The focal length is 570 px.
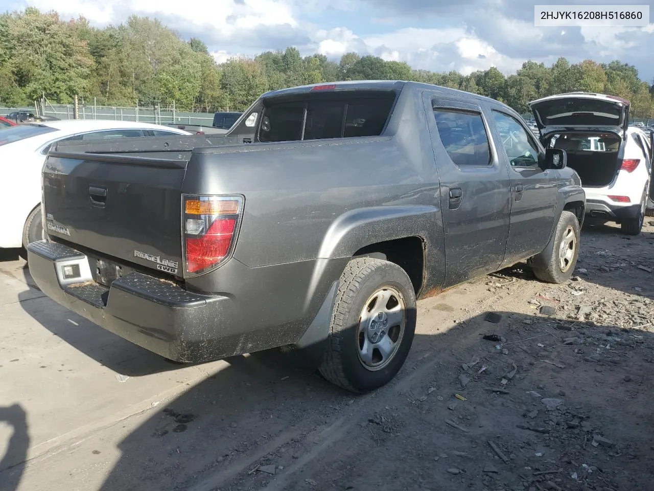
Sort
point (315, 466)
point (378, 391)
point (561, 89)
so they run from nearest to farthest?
point (315, 466) < point (378, 391) < point (561, 89)

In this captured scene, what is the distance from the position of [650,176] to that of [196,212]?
32.0 feet

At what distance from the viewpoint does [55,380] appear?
12.8 ft

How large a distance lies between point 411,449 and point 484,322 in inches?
92.2

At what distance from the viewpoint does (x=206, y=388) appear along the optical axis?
152 inches

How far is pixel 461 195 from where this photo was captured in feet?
13.8

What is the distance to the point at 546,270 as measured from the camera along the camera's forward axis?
618 centimetres

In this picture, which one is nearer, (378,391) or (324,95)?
(378,391)

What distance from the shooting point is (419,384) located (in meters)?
3.98

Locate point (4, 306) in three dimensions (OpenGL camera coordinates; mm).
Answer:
(-2964, -561, -5270)

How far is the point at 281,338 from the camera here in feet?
10.6

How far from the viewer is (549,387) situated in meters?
4.00

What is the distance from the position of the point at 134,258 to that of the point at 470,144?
2.75 meters

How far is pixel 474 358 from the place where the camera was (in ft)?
14.6

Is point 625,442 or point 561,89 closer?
point 625,442

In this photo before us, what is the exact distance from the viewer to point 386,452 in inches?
124

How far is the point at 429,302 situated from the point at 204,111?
61.8 meters

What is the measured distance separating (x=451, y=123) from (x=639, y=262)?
4939mm

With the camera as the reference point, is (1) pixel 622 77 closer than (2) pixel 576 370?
No

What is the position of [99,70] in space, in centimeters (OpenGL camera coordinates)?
(-2336, 1800, -5900)

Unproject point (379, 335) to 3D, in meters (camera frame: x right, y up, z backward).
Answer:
(0.35, -0.60, -3.81)

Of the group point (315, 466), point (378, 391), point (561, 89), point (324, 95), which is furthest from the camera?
point (561, 89)

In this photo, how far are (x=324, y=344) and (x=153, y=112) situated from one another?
1860 inches
